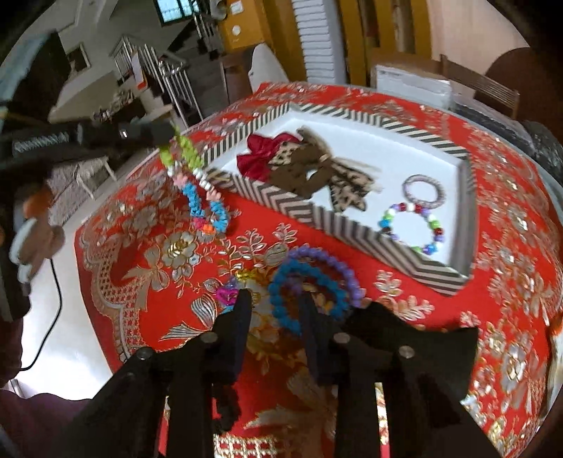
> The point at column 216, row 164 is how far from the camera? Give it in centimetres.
30 centimetres.
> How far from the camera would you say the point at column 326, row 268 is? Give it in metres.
0.18 metres.
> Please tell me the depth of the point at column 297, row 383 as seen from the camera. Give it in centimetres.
13 centimetres.
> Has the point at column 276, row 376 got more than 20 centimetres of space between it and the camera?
No.
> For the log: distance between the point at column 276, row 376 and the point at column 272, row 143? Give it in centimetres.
28 centimetres.
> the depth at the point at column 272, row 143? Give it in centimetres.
28 centimetres.
